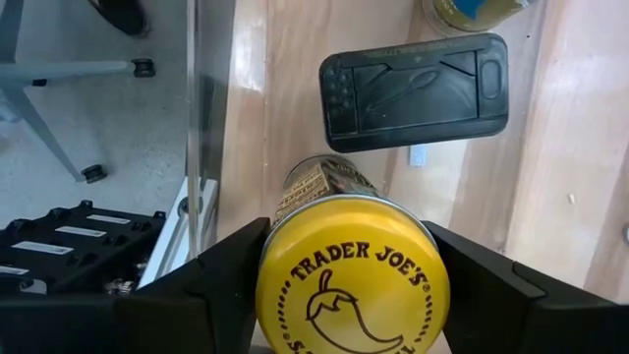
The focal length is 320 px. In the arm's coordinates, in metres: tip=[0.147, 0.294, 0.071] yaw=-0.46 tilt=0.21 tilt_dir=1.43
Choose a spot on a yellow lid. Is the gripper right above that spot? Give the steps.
Yellow lid: at (353, 286)
Spot straight below the gripper: (345, 233)
Gap right in the image ~ 0.001 m
Gap up in the image ~ 0.000 m
Image right, in the arm's axes = (cos(yaw), sin(yaw)) = (cos(-0.46), sin(-0.46)) = (0.896, -0.444)
Image up, in the arm's axes = (-sin(yaw), cos(yaw)) = (0.444, 0.896)
Move = gap right * image right + gap up * image up = 0.001 * (0.896, -0.444) + 0.000 * (0.444, 0.896) = (0.001, 0.000) m
Goal = tip + move = (0.147, 0.294) + (0.001, 0.000) = (0.148, 0.294) m
Distance to move = sqrt(0.001**2 + 0.000**2) = 0.001 m
Lined up (within 0.02 m)? 0.001 < 0.02, so yes
